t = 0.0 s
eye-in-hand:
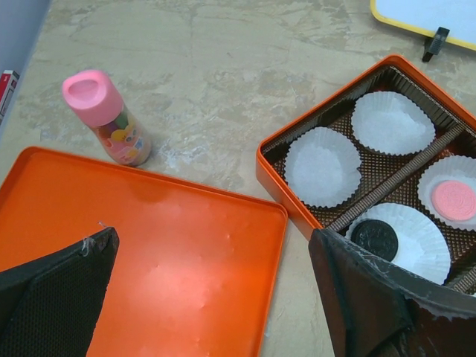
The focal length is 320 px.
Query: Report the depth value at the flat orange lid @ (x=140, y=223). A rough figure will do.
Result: 14 inches
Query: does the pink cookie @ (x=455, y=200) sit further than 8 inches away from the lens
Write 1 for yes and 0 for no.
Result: 1
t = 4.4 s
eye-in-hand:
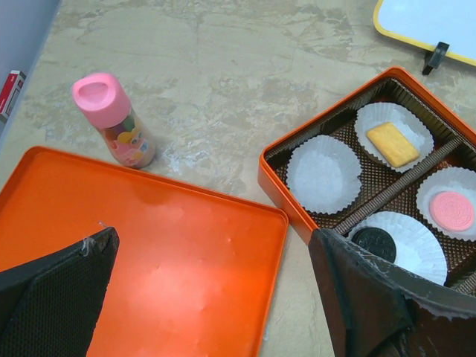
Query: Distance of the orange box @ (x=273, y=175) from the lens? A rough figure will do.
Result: 12 inches
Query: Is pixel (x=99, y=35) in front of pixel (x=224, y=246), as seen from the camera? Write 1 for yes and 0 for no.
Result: 0
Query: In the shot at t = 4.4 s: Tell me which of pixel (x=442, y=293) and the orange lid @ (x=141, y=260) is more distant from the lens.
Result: the orange lid @ (x=141, y=260)
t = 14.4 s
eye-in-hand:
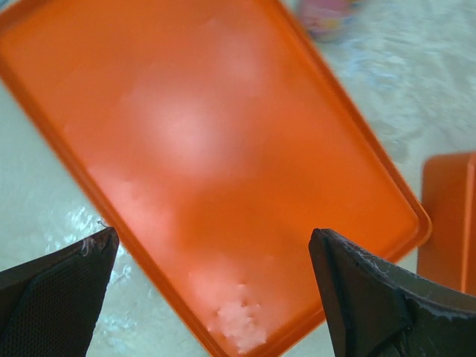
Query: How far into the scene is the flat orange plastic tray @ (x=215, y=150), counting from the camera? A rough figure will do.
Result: 10 inches
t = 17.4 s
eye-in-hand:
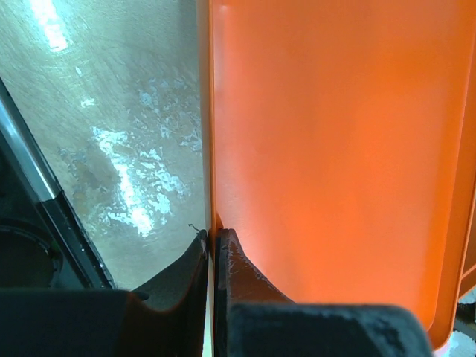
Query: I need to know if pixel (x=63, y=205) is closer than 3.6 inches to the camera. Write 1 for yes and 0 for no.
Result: 0
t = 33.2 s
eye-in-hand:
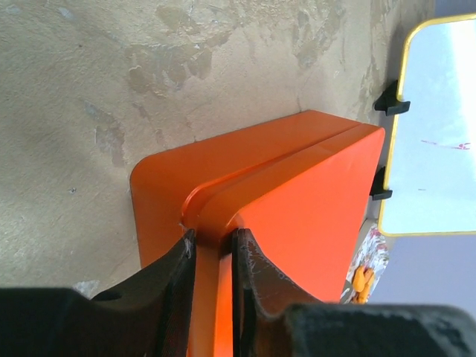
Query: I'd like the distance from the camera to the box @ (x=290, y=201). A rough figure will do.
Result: 7 inches
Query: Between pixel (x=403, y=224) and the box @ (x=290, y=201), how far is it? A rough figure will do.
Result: 17 inches
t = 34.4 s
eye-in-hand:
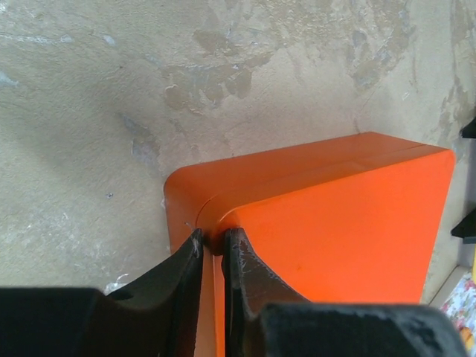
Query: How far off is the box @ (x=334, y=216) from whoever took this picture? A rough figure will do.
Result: 7 inches
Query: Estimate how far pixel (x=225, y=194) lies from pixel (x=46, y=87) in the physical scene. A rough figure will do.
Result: 4 inches
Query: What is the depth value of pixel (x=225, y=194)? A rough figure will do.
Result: 6 inches
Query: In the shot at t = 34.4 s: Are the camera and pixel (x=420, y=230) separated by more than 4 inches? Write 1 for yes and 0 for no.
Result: 1
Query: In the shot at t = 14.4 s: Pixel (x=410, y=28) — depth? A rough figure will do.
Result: 10 inches
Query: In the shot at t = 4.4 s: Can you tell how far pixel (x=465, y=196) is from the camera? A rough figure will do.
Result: 13 inches
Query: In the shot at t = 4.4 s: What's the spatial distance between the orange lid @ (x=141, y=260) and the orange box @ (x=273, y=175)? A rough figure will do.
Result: 7 inches
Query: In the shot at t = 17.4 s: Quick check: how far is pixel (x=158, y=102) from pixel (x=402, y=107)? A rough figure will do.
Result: 6 inches
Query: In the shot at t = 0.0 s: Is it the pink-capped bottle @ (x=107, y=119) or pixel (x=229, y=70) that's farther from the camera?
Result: pixel (x=229, y=70)
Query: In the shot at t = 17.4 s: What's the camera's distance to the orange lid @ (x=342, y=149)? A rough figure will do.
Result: 7 inches
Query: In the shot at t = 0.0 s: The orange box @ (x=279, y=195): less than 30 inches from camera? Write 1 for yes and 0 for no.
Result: 1
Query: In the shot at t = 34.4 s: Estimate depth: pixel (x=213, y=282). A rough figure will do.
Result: 6 inches
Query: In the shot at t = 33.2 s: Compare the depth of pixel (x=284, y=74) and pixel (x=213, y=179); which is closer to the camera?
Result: pixel (x=213, y=179)
